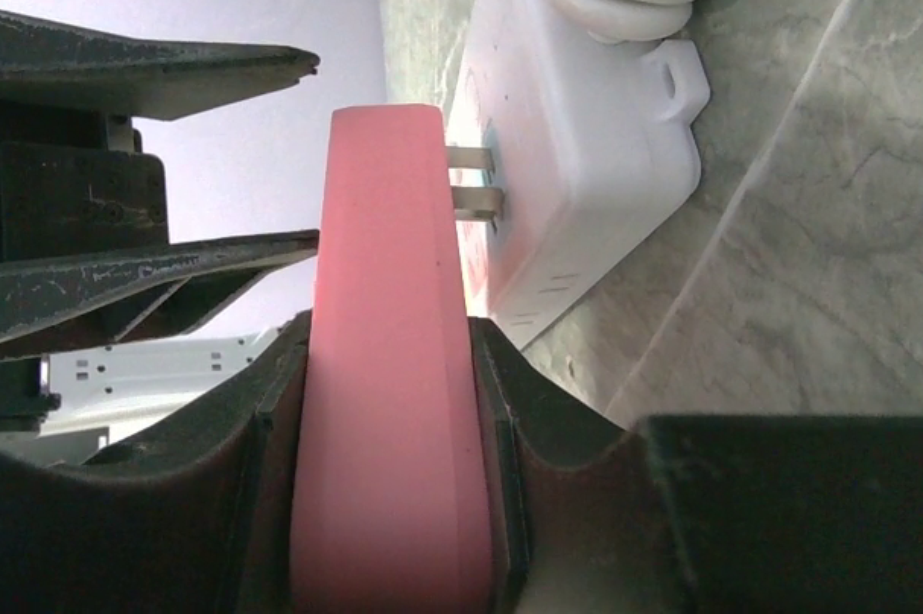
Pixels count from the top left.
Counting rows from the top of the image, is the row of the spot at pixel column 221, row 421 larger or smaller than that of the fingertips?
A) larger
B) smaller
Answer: A
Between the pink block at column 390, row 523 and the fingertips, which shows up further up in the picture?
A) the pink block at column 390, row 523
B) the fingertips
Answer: B
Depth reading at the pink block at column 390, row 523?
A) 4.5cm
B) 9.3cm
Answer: B
